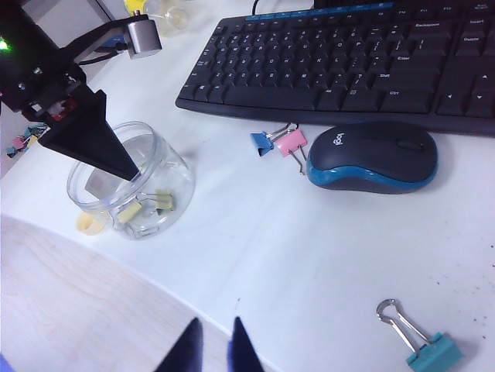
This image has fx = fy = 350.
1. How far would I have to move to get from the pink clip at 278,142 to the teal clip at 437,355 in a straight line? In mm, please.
About 214 mm.
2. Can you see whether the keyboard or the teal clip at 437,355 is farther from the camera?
The keyboard.
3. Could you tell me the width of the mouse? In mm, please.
About 54 mm.
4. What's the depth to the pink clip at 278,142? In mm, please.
About 341 mm.
